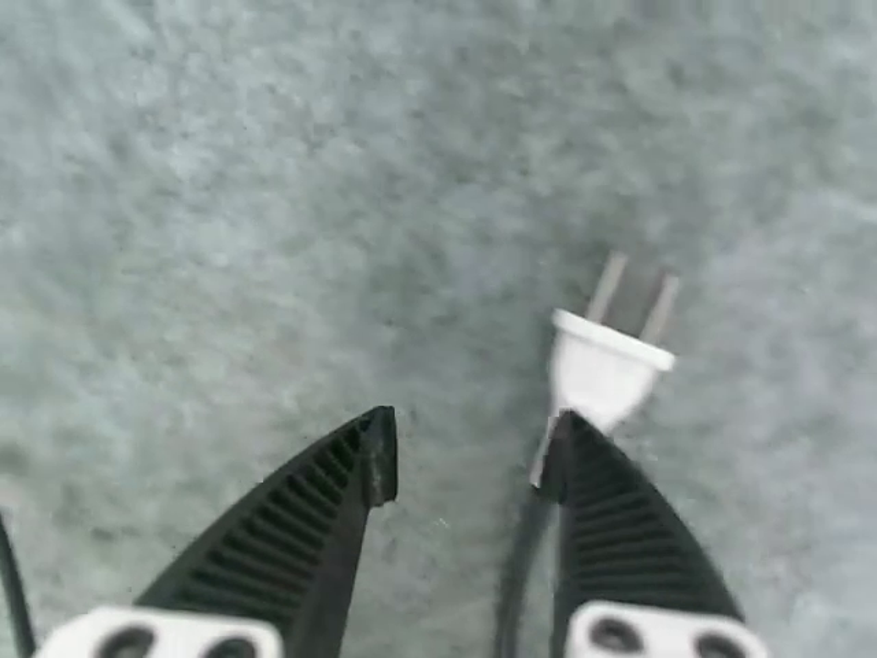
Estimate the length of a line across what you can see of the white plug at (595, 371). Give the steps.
True size ≈ 2.3 cm
Opposite edges: (550, 365), (655, 381)
Apparent size = √((655 − 550)² + (381 − 365)²) = 106 px
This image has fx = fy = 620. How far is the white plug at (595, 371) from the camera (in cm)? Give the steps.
Depth = focal length × true size ÷ apparent size = 620 × 2.3 ÷ 106 = 13.5 cm
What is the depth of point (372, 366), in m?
0.144
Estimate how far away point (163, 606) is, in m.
0.076
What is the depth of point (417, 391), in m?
0.146
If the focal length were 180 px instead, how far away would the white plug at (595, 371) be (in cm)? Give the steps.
Depth = focal length × true size ÷ apparent size = 180 × 2.3 ÷ 106 = 3.9 cm
